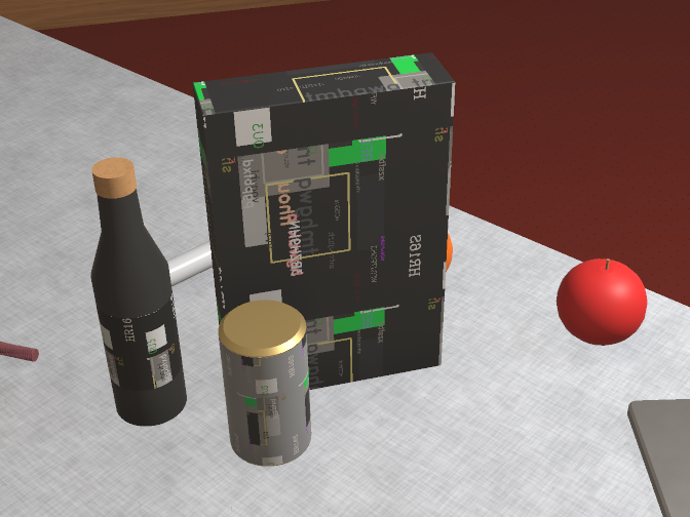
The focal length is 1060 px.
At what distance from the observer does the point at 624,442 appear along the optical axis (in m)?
0.85

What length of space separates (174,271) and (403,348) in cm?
24.9

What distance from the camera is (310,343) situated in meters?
0.88

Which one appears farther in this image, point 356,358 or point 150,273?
point 356,358

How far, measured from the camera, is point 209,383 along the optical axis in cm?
91.8

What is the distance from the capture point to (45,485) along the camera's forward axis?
2.705 feet

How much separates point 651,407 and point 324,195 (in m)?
0.32

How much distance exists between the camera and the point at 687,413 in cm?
86.1

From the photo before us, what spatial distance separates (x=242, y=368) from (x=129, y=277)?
110 millimetres

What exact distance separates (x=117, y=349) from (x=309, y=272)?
16.3cm

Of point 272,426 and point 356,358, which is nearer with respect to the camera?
point 272,426

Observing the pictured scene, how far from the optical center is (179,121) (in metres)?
1.31

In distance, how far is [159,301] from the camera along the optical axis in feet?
2.67

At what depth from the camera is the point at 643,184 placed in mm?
2865

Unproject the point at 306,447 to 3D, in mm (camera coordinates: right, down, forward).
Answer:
(-31, 152, 846)

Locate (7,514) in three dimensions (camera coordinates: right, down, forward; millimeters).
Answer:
(-256, 194, 802)

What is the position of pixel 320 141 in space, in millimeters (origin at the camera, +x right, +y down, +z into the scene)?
(-18, -86, 771)

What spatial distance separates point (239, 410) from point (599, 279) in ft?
1.09

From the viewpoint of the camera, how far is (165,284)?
816mm

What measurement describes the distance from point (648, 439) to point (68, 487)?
0.46 meters
